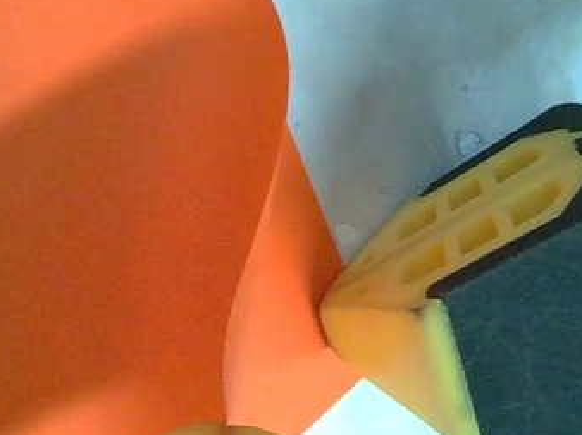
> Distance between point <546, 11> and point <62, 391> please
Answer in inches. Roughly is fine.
7 inches.
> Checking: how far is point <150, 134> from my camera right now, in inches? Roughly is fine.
5 inches.
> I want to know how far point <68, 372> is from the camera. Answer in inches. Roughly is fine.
5 inches.
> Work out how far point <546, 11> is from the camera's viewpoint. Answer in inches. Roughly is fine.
8 inches.
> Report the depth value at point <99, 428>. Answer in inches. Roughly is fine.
5 inches.
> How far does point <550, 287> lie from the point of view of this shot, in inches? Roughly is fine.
4 inches.
